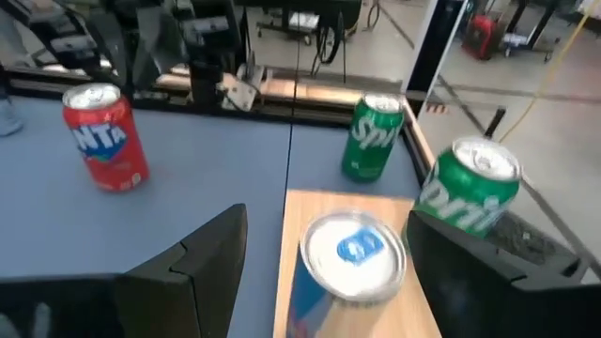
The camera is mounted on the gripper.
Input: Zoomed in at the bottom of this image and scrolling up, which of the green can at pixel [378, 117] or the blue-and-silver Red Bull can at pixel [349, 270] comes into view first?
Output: the blue-and-silver Red Bull can
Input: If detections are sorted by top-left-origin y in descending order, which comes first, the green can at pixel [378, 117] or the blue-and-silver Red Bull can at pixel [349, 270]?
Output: the blue-and-silver Red Bull can
